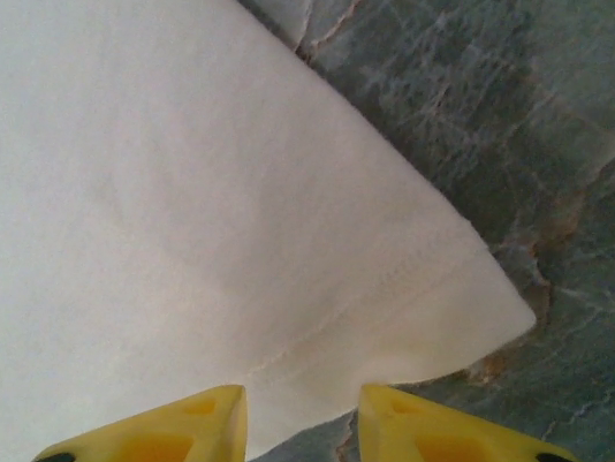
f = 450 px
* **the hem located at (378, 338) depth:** 9.6 cm
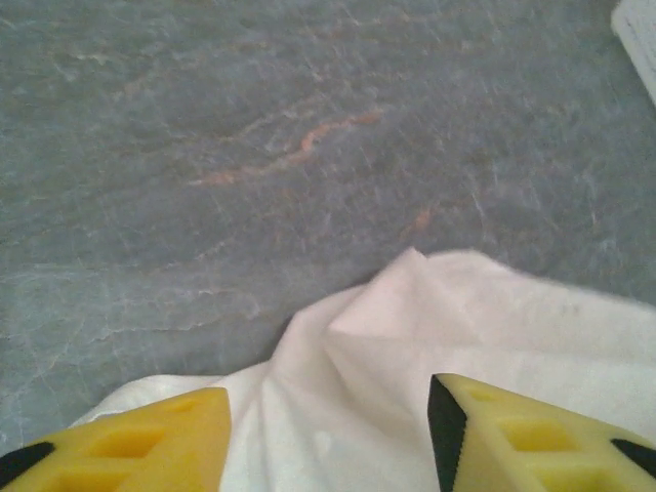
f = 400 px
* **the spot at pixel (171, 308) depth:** 26.1 cm
